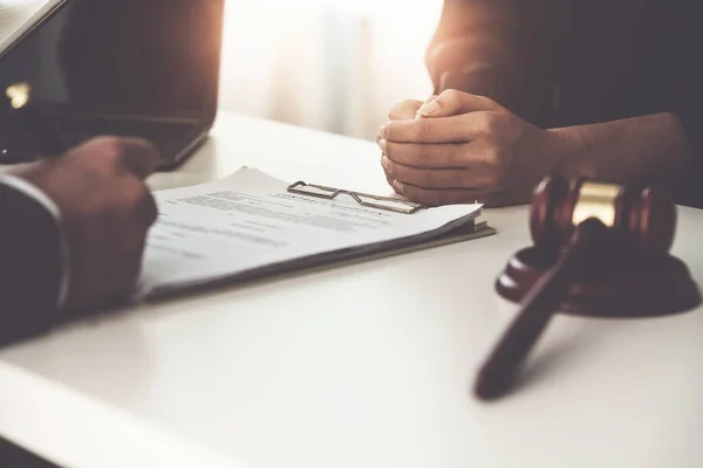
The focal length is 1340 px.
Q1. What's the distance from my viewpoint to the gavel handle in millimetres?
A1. 727 mm

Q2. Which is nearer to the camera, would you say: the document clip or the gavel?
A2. the gavel

